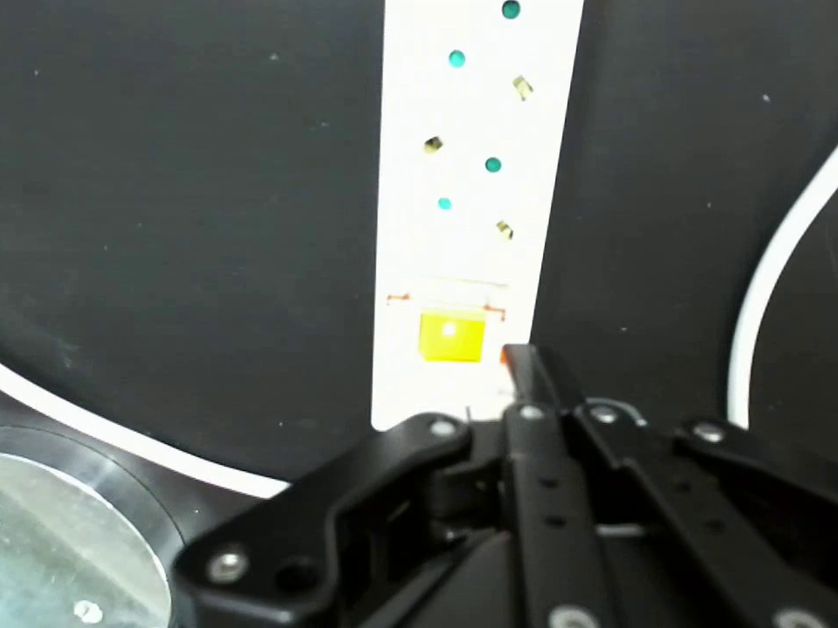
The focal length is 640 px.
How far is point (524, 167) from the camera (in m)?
0.188
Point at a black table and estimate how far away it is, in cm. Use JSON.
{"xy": [204, 219], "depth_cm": 24.2}
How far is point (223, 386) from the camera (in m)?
0.276
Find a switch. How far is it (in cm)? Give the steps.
Position in the image: (452, 337)
Edge pixels: (419, 334), (483, 338)
Size in pixels = √((483 − 419)² + (338 − 334)²) = 64 px
True size ≈ 2.0 cm
Depth = focal length × true size ÷ size in pixels = 640 × 2.0 ÷ 64 = 20.0 cm
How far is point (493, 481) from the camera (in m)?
0.123
